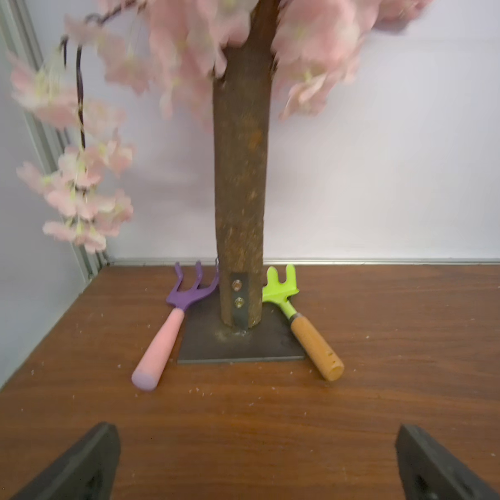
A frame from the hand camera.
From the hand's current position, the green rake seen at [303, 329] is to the right.
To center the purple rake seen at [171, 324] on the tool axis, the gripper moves 10 cm left and 12 cm down.
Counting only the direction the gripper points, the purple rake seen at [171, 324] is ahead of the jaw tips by 20 cm.
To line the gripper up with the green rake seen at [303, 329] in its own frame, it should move 5 cm right and 11 cm down.
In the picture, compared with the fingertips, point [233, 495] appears lower.
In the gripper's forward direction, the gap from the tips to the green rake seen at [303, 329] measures 18 cm.
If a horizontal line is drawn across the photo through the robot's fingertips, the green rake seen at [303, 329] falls above it.
